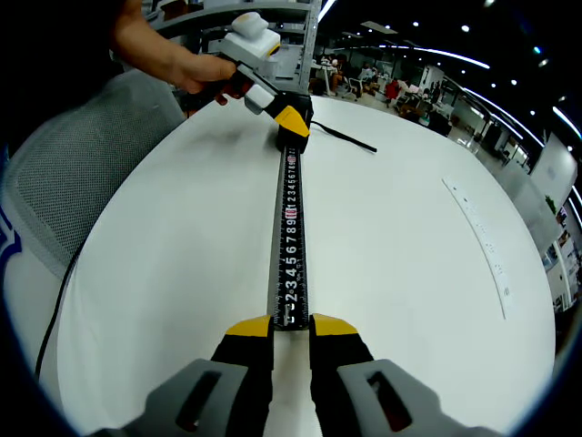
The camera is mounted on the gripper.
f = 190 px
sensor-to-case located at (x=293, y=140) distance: 26.3 cm.
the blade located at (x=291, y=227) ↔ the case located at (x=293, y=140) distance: 15.3 cm.
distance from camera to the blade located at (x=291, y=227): 17.5 cm.
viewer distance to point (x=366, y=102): 372.6 cm.
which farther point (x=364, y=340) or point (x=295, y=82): Point (x=295, y=82).
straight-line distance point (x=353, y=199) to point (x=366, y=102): 484.2 cm.
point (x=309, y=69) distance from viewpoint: 84.9 cm.
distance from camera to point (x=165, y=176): 22.1 cm.
